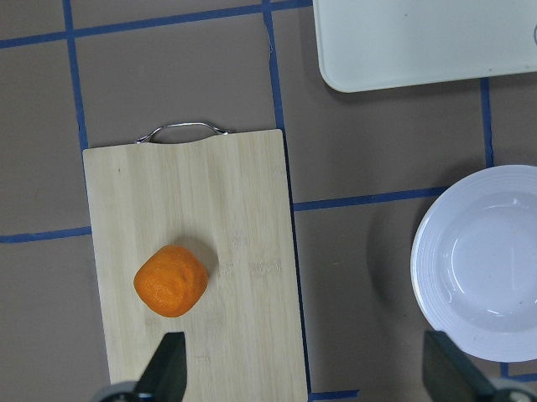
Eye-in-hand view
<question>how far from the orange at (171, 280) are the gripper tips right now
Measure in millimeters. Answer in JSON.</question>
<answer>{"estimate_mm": 278}</answer>
